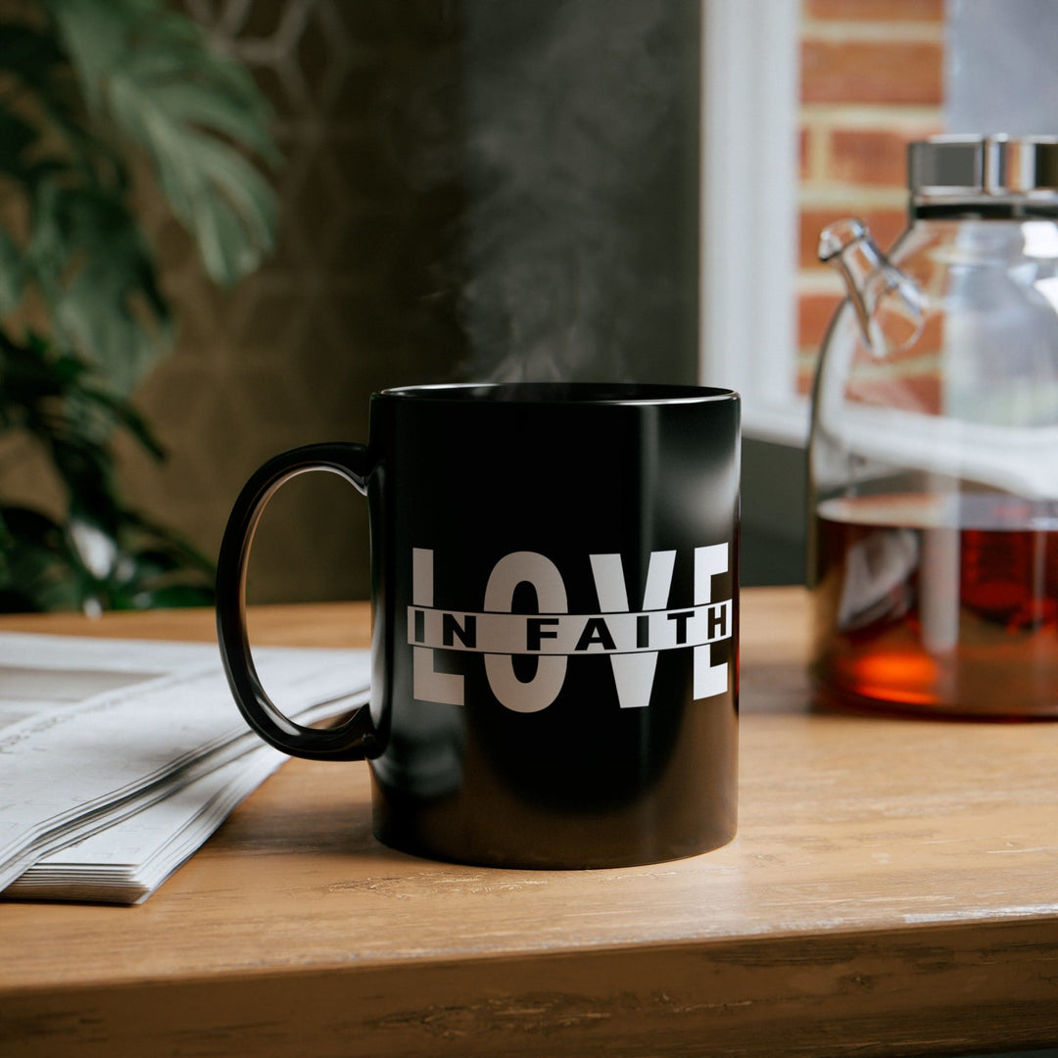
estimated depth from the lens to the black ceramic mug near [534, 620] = 42.1 cm.
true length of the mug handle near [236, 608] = 6.4 cm.
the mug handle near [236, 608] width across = 3.9 cm.
